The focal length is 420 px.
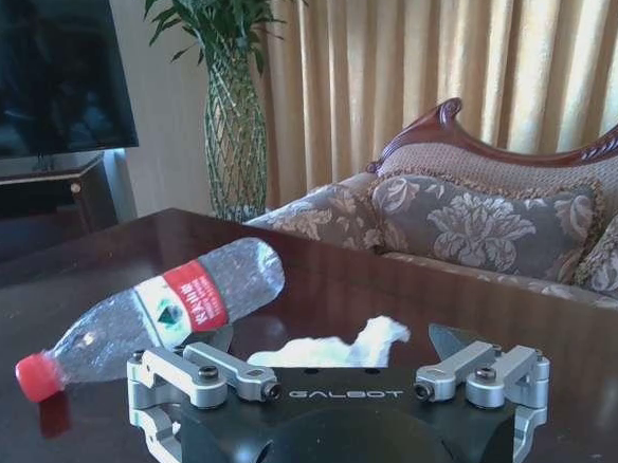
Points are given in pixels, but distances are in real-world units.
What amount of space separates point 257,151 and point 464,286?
1.745 meters

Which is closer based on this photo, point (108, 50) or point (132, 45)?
point (108, 50)

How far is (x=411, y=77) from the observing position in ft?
6.947

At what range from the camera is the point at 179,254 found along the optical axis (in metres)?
0.544

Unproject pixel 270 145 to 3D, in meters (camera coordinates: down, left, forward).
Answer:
(-0.575, 0.257, 2.771)

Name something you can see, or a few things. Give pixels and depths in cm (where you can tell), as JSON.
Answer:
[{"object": "bottle", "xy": [158, 319], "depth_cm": 31.5}, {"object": "tissue", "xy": [331, 350]}]

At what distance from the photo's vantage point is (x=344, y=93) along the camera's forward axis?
92.30 inches

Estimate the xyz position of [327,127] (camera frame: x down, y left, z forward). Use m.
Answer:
(-0.628, -0.112, 2.501)

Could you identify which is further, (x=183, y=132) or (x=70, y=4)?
(x=183, y=132)

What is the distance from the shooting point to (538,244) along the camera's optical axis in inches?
47.38

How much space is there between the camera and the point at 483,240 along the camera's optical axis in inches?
50.34

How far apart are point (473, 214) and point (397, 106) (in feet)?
3.632

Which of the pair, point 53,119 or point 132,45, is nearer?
point 53,119

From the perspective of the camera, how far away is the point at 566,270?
1.180 metres

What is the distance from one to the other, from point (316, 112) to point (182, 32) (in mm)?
997

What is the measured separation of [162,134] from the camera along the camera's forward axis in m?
2.625

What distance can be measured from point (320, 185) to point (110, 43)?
1350 millimetres

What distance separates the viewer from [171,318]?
31.8 cm
